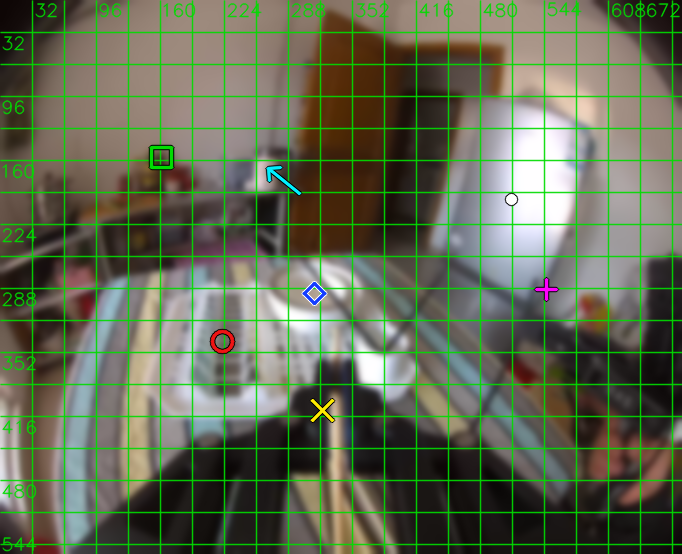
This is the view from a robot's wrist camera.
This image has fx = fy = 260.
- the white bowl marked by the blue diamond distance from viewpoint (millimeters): 454
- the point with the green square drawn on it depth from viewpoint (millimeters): 1090
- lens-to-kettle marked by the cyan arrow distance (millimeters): 1207
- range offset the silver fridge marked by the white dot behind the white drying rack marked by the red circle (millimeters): 411
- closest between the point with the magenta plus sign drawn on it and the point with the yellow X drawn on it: point with the yellow X drawn on it
